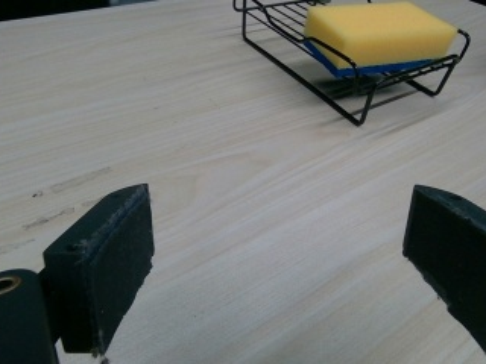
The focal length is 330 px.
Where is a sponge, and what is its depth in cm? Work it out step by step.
Pixel: (391, 34)
Edge pixels: (310, 37), (456, 30)
Apparent size = √((456 - 310)² + (37 - 30)²) = 146 px
True size ≈ 12.4 cm
Depth = focal length · true size / apparent size = 330 · 12.4 / 146 = 28.0 cm
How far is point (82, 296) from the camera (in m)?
0.066
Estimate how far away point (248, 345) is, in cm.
16.2
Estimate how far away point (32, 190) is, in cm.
22.1
